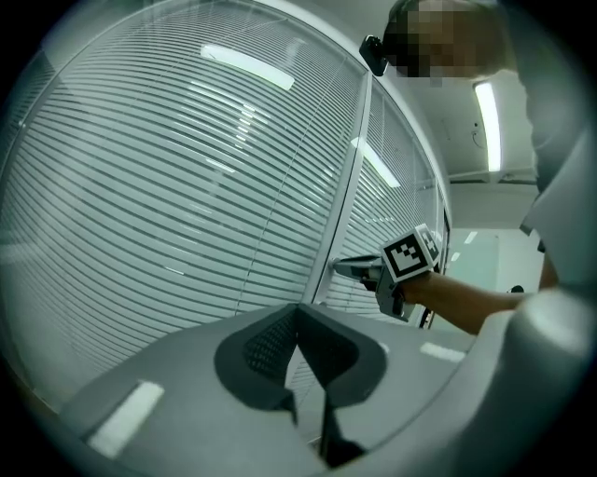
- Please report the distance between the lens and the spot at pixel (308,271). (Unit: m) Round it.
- Its depth is about 0.34 metres.
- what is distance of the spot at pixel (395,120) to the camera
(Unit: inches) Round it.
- That's 24 inches.
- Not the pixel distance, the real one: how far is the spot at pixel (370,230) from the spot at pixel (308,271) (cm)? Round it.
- Approximately 28 centimetres.
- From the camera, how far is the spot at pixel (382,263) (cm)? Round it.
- The depth is 21 centimetres.
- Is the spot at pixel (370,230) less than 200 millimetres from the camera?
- No
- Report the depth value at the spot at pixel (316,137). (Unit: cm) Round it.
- It's 35 centimetres away.
